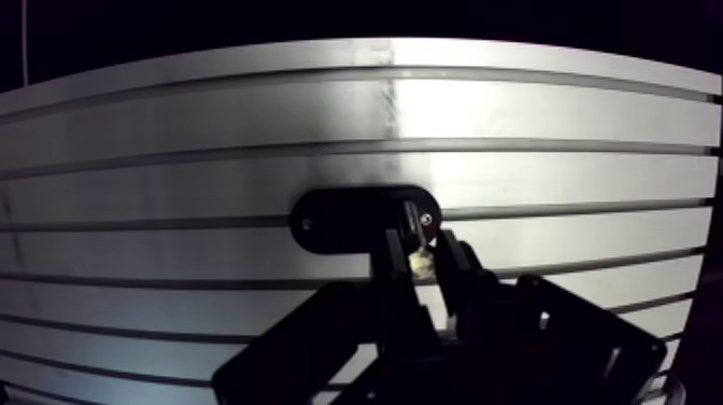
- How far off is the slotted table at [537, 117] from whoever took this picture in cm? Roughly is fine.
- 27 centimeters
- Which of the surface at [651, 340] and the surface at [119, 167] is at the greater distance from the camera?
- The surface at [119, 167]
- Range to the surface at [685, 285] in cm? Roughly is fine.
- 31 centimeters
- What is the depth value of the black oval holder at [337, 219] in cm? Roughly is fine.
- 28 centimeters
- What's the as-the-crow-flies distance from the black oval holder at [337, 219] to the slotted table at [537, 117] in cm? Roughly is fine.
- 16 centimeters
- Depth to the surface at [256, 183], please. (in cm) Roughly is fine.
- 28 centimeters
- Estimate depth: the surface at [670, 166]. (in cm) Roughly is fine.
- 28 centimeters
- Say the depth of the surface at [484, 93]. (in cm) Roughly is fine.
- 27 centimeters
